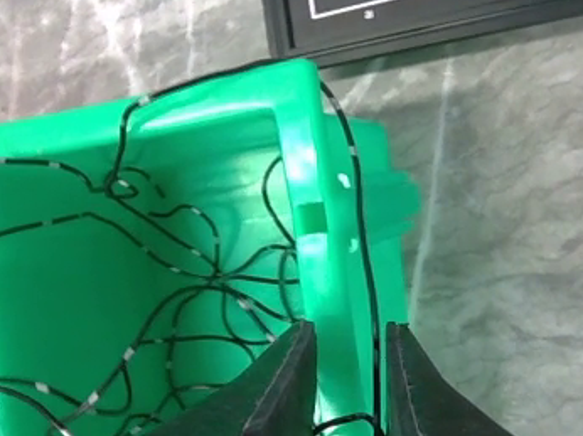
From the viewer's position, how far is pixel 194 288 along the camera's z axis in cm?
25.4

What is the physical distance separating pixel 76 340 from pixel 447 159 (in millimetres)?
133

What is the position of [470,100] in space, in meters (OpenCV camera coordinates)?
(0.057, -0.038, 0.208)

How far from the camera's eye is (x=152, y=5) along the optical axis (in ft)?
0.851

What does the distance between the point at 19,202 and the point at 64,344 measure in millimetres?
46

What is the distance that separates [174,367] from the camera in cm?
25.9

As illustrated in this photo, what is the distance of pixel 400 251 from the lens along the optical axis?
0.711 ft

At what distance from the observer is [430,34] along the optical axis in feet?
0.628

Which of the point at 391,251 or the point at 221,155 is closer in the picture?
the point at 391,251

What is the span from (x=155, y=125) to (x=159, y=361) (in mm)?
117

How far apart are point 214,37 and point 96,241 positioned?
0.084m

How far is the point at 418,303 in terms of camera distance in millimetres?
221

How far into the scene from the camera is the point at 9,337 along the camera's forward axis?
0.200 metres

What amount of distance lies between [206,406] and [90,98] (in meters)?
0.205

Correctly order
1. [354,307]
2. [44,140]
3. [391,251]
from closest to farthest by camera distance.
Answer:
[354,307], [44,140], [391,251]

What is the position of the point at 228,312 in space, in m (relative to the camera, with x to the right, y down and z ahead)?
(-0.023, 0.035, 0.250)

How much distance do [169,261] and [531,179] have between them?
0.136 metres

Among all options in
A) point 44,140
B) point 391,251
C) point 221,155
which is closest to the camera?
point 44,140

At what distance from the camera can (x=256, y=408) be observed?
96 millimetres

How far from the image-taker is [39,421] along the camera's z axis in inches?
8.03

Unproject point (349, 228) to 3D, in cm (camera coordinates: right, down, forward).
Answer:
(1.4, 0.2, 15.2)

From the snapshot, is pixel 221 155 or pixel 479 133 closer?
pixel 479 133

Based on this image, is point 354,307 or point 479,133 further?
point 479,133
